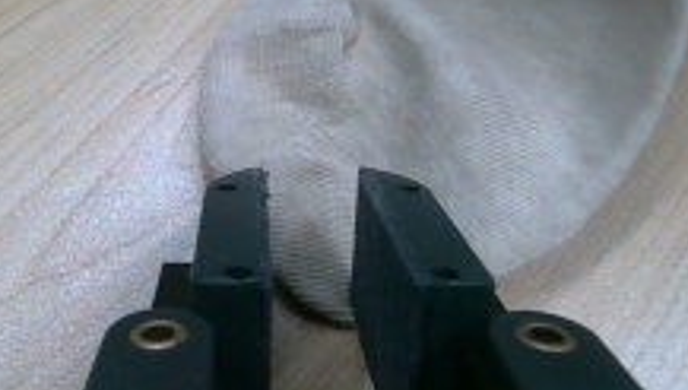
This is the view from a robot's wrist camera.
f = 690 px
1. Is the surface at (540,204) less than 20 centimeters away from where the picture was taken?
yes
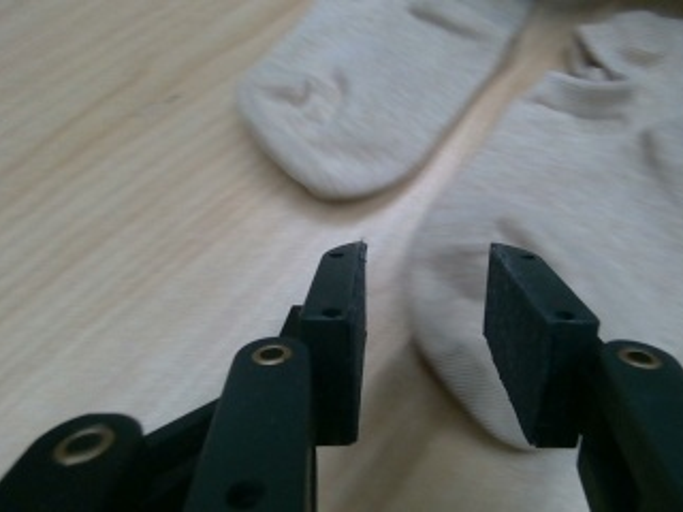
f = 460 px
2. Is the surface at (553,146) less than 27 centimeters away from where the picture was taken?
yes
